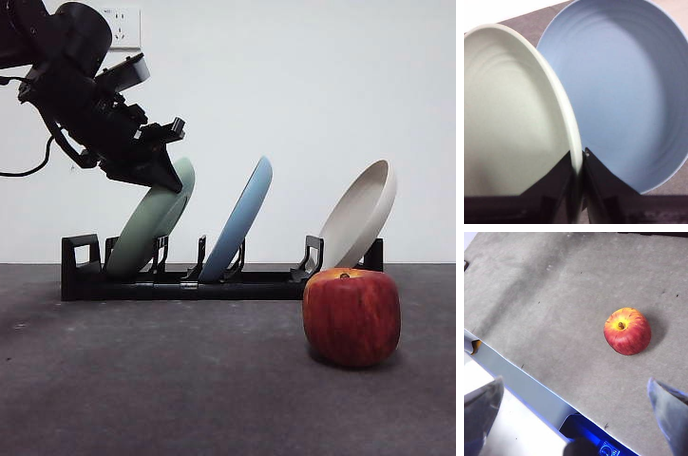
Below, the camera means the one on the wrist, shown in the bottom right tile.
With respect to the gripper tips, the lateral displacement of the apple near (627, 331) is 74 millimetres to the right.
Only counting the approach direction, the apple near (627, 331) is forward of the fingertip plane by 179 millimetres.
